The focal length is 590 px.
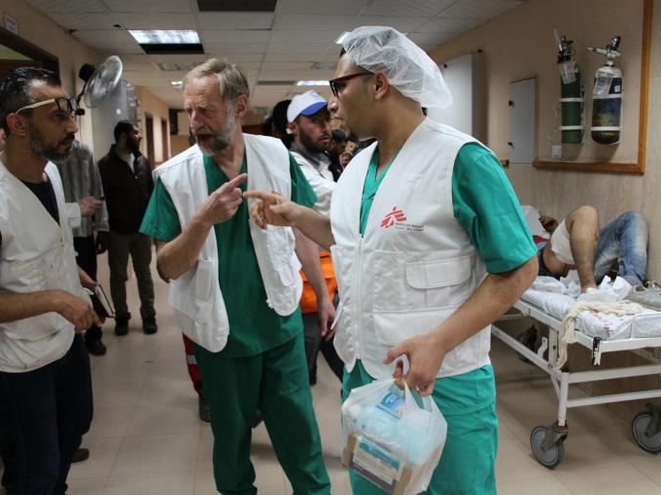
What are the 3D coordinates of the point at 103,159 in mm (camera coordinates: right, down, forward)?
(-1752, -679, 4576)

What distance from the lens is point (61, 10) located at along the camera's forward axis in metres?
4.58

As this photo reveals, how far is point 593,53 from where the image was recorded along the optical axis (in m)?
3.44

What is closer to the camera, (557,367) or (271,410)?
(271,410)

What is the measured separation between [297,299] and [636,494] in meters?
1.66

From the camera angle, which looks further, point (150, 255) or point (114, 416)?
point (150, 255)

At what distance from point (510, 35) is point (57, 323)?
4106 mm

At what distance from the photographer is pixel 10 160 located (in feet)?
5.62

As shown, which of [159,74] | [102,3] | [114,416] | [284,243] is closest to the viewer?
[284,243]

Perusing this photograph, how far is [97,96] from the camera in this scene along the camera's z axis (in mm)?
4495

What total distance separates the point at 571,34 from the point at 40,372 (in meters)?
3.53

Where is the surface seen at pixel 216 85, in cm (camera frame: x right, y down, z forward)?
(-33, -47, 172)

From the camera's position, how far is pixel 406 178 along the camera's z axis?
1276mm

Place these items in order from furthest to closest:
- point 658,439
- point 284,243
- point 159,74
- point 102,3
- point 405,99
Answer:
1. point 159,74
2. point 102,3
3. point 658,439
4. point 284,243
5. point 405,99

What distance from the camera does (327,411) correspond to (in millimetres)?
3171

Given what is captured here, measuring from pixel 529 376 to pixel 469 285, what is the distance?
2.63m

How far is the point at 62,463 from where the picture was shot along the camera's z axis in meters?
1.95

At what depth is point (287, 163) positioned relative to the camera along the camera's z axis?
6.24 ft

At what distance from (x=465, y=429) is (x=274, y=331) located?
2.44 ft

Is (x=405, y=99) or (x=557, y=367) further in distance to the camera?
(x=557, y=367)

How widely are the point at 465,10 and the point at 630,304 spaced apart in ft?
9.91

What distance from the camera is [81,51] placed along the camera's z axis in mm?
5869

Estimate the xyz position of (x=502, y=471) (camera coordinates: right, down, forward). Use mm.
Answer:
(755, 986, 2571)
